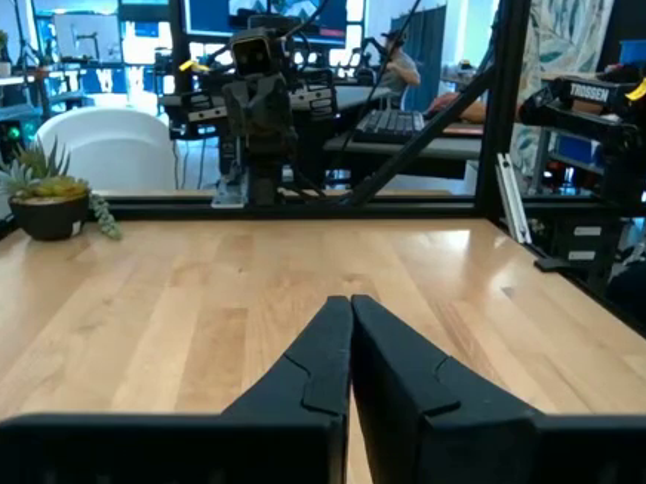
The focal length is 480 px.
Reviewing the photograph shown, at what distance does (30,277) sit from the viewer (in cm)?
55.6

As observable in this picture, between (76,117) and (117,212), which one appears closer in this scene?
(117,212)

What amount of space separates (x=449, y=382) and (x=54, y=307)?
1.714ft

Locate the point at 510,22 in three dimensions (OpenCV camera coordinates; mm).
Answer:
(280, -329, 724)

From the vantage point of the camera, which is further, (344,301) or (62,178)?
(62,178)

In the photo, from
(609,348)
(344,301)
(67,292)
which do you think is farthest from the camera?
(67,292)

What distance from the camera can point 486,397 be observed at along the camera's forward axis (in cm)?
6.3

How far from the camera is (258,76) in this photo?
1.885 feet

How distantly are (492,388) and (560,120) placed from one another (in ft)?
3.169

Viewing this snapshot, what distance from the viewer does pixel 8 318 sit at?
1.530 ft

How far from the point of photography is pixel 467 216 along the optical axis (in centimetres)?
82.3

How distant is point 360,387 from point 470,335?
0.394 metres

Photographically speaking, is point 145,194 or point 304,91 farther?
point 145,194

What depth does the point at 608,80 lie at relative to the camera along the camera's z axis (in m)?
0.808

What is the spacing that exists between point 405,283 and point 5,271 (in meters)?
0.483

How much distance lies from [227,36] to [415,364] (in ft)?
3.829

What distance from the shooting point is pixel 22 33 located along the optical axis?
442.7 centimetres

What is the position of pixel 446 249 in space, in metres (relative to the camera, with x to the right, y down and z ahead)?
(0.171, 0.010, 0.671)

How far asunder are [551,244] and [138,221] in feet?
2.297

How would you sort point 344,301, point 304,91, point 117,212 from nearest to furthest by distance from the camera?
1. point 344,301
2. point 304,91
3. point 117,212

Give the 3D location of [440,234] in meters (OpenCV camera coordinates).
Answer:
(0.177, -0.011, 0.733)

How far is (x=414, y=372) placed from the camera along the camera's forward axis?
70 mm

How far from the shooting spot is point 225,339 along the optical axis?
0.442 meters
